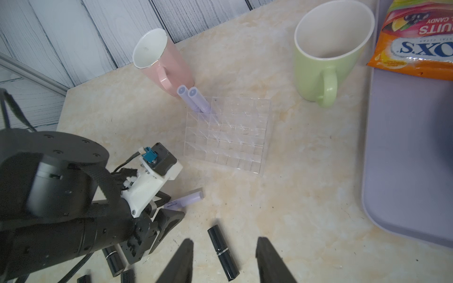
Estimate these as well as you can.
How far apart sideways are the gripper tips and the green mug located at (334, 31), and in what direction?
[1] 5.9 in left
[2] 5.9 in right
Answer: [2]
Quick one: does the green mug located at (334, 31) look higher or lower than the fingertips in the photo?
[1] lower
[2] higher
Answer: [2]
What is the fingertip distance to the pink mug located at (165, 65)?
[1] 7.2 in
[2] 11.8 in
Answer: [2]
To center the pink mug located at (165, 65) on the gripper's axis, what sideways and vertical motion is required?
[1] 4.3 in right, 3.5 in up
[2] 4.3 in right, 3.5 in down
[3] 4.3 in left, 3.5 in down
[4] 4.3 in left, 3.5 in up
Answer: [4]
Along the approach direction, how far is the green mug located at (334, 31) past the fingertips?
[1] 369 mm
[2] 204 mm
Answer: [2]
